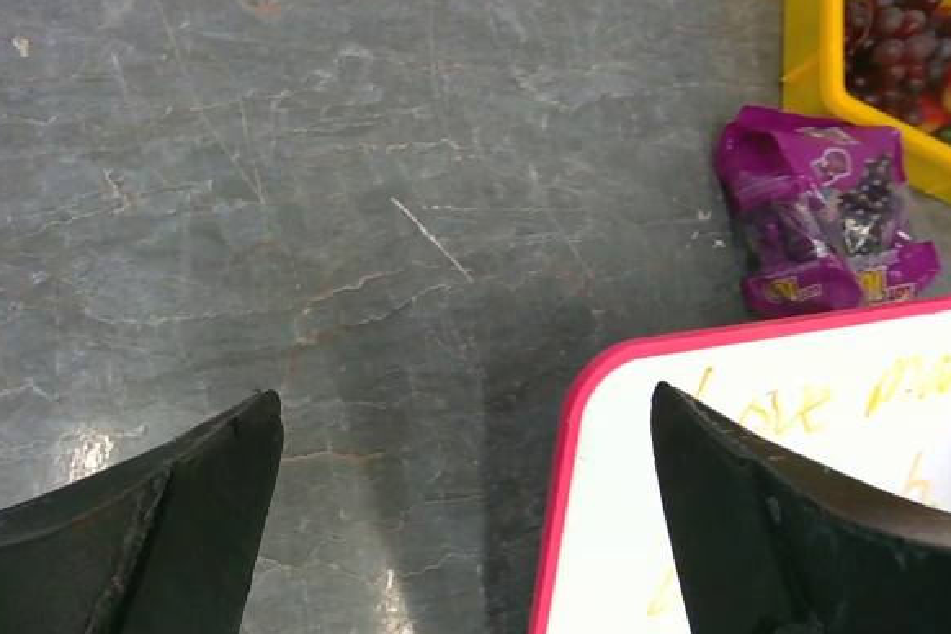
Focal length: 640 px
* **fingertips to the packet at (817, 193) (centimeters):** 39
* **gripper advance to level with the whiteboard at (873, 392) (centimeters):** 8
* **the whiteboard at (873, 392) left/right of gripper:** right
